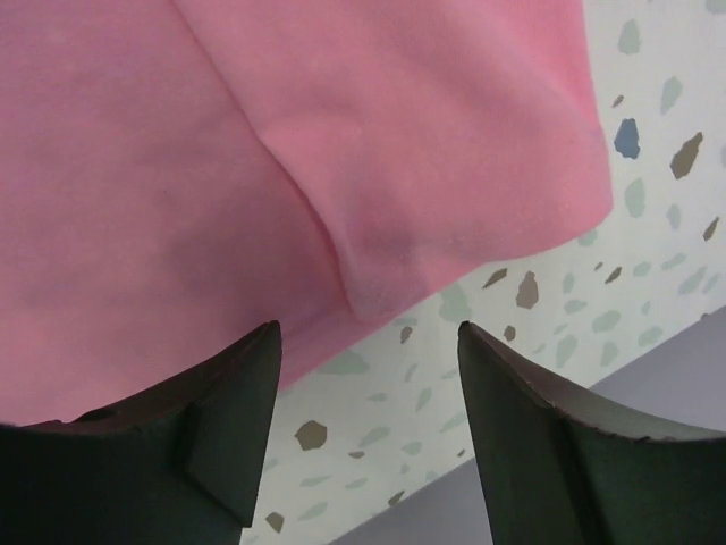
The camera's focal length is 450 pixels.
> Distance of the spot at (x=5, y=182) from the lens? Answer in a sentence.
Along the camera's viewing axis, the spot at (x=5, y=182) is 11.0 centimeters out.
> For this image, is the spot at (x=222, y=439) less than 6.4 centimeters away from the camera? Write 1 for yes and 0 for no.
0
> The spot at (x=543, y=324) and the spot at (x=327, y=227): which one is nearer to the camera? Answer in a sentence.
Between the spot at (x=543, y=324) and the spot at (x=327, y=227), the one more in the foreground is the spot at (x=327, y=227).
> When you look at this picture and think about how far things are from the camera, which would you say is nearer, the spot at (x=380, y=350) or the spot at (x=72, y=358)? Answer in a sentence.
The spot at (x=380, y=350) and the spot at (x=72, y=358) differ in depth, and the closer of them is the spot at (x=72, y=358).
> Depth estimate for the spot at (x=507, y=312), please. Answer in a sentence.
By my estimate, the spot at (x=507, y=312) is 20.2 centimeters from the camera.
> For the log: distance between the spot at (x=72, y=358) and the spot at (x=543, y=324)? Answer in a sentence.
The distance separating the spot at (x=72, y=358) and the spot at (x=543, y=324) is roughly 19.4 centimeters.
> How far apart, point to point, are the spot at (x=327, y=227) and the spot at (x=507, y=312)? Answer in a sentence.
Measured point to point, the spot at (x=327, y=227) and the spot at (x=507, y=312) are 10.4 centimeters apart.
